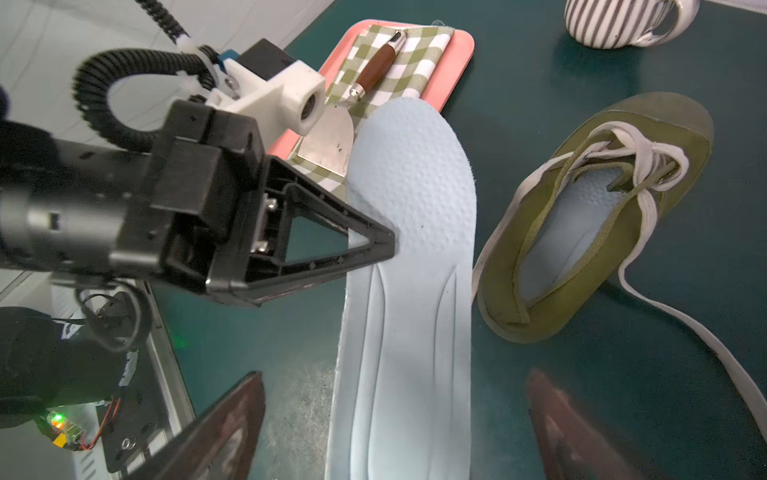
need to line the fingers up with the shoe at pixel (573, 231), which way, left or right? Right, no doubt.
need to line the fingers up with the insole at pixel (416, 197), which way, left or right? Right, no doubt.
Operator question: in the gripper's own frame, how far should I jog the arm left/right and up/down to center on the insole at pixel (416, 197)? Move 1.6 centimeters right and 3.8 centimeters up.
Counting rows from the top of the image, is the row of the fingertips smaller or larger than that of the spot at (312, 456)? The row number is smaller for the fingertips.
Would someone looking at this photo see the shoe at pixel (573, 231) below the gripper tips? No.
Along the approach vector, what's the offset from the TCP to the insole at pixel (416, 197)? About 8.3 centimeters along the axis.
